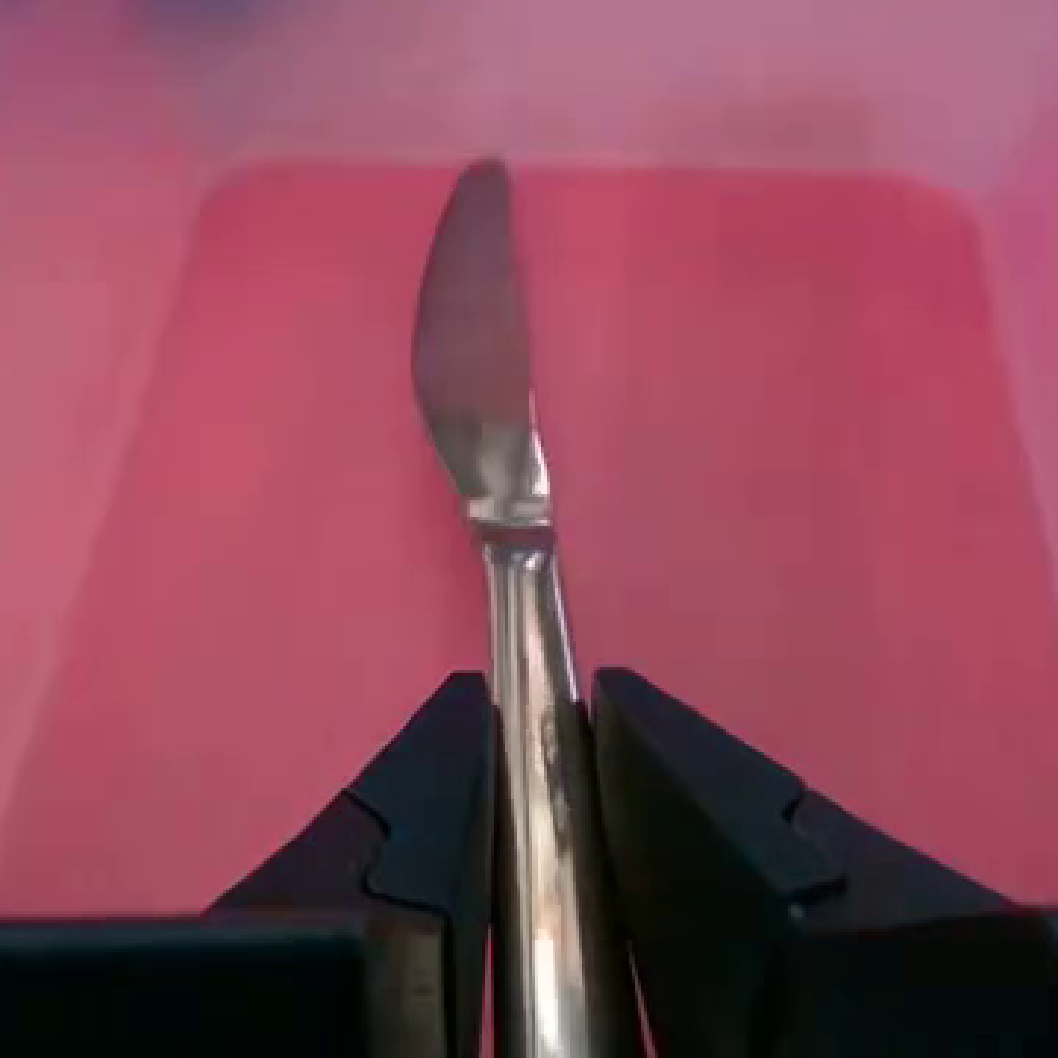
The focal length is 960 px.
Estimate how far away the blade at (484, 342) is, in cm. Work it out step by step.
Real span ≈ 1.8 cm
Edge pixels: (413, 350), (524, 338)
Span in pixels = √((524 - 413)² + (350 - 338)²) = 112 px
Depth = focal length × real span / span in pixels = 960 × 1.8 / 112 = 15.4 cm
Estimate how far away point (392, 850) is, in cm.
6.6
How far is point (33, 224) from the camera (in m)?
0.168
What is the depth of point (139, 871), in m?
0.142
